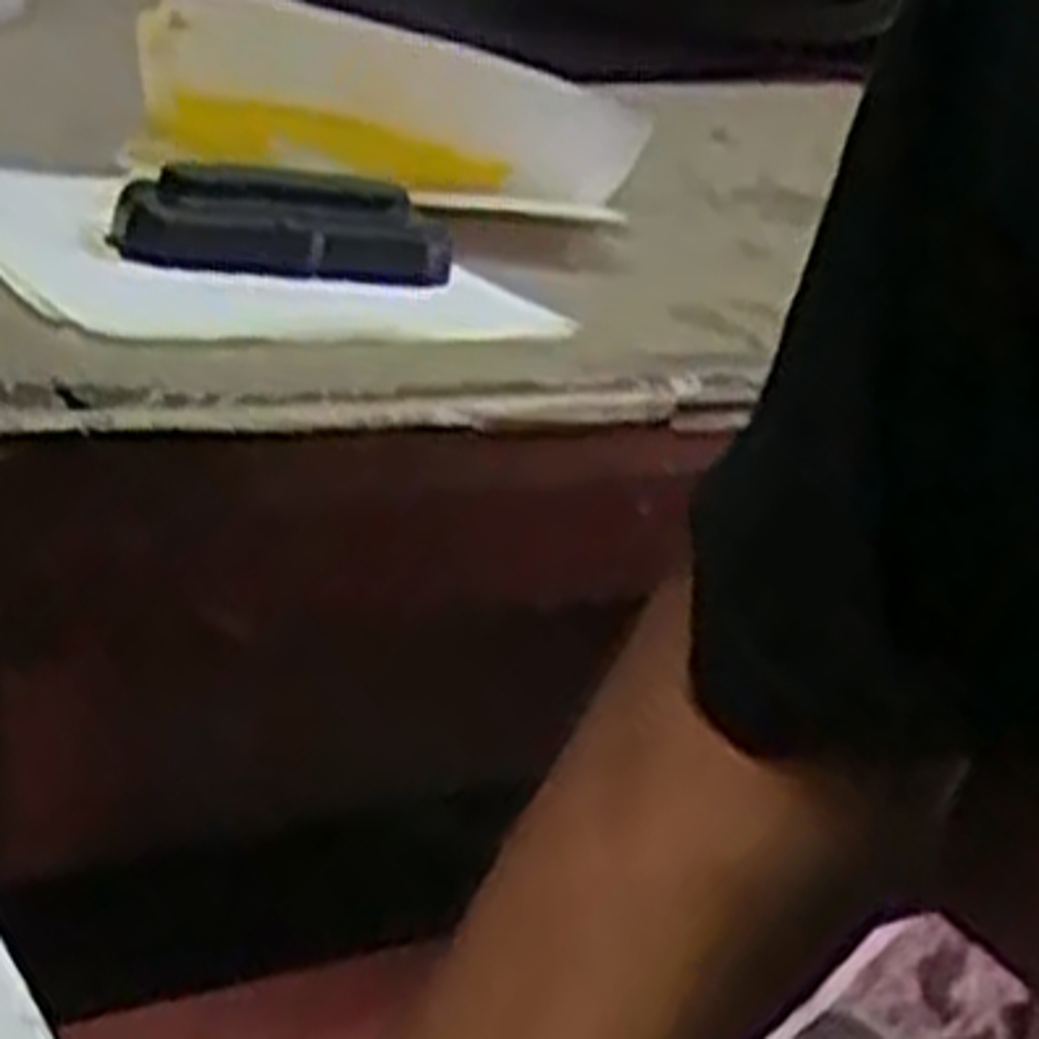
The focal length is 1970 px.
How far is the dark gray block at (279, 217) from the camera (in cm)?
64.0
